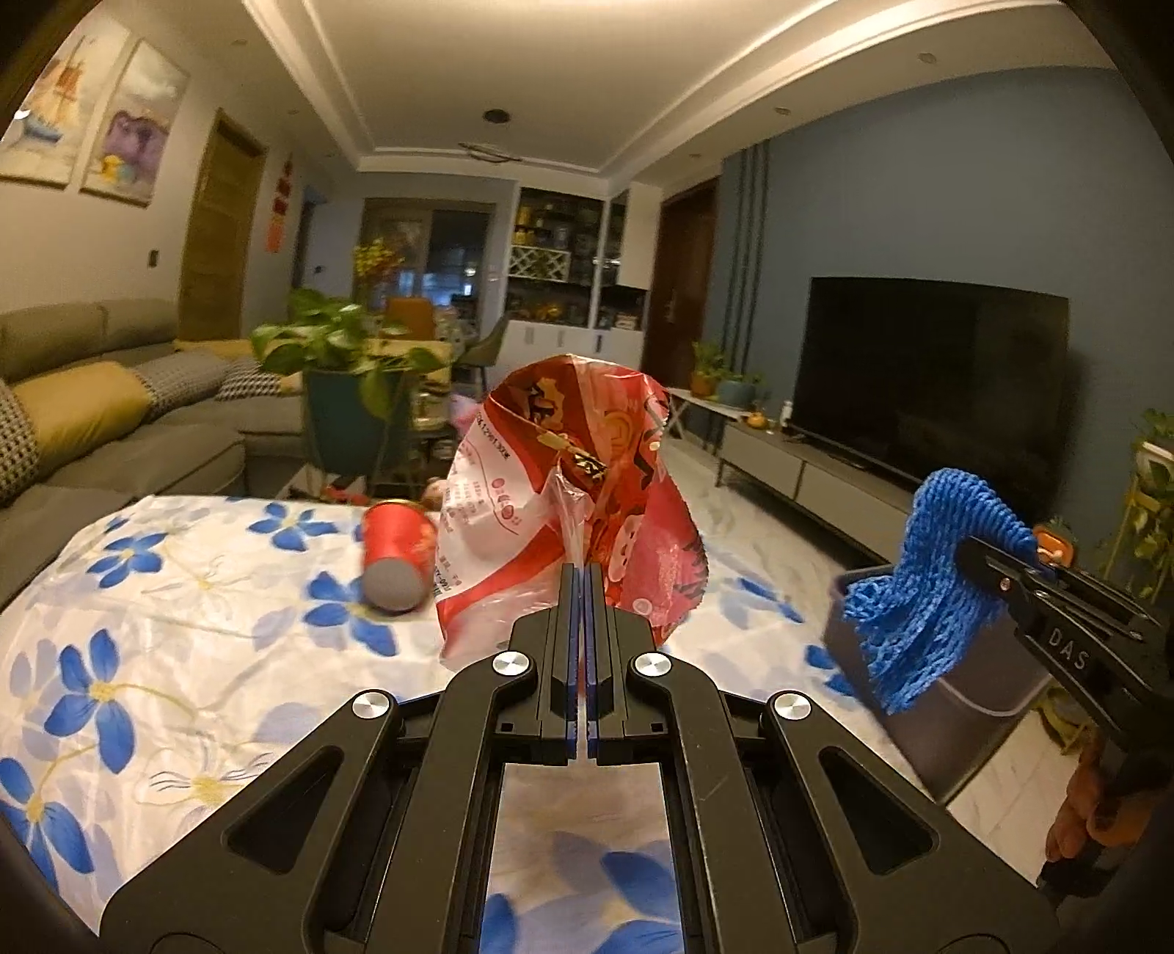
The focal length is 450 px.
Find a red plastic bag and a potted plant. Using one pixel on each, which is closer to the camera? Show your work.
Red plastic bag: at (556, 475), depth ~ 14.9 cm
Potted plant: at (706, 356), depth ~ 288.0 cm
Depths: 14.9 < 288.0
Answer: red plastic bag
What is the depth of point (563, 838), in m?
0.15
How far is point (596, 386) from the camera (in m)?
0.17
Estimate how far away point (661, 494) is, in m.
0.15
